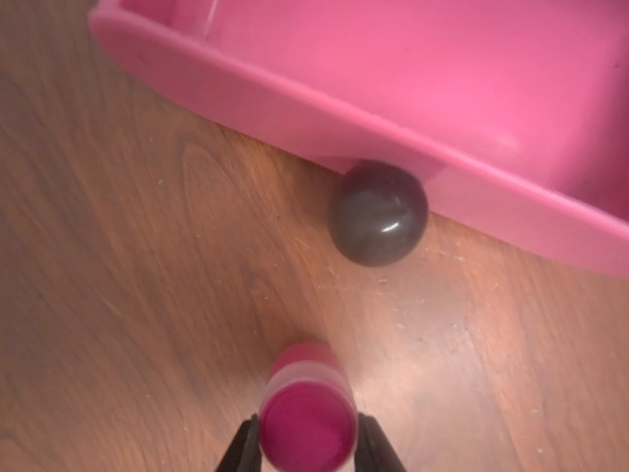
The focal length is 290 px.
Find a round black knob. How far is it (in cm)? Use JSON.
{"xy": [378, 213], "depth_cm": 8.4}
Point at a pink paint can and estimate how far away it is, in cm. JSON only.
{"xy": [308, 433], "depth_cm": 8.5}
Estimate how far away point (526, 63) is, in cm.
11.4
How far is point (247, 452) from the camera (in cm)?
7.7
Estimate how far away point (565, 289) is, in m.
0.125
